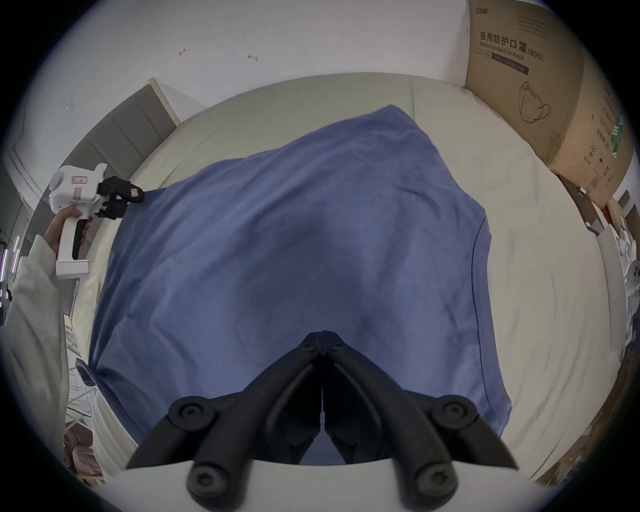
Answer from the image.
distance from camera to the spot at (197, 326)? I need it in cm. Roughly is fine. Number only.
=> 16
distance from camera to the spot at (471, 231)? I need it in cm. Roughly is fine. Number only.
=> 15
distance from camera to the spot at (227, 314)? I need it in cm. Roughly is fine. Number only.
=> 16
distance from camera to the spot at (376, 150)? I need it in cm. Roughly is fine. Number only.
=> 21
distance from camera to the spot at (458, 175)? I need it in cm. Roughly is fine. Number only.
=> 19
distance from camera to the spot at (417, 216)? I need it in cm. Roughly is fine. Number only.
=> 17
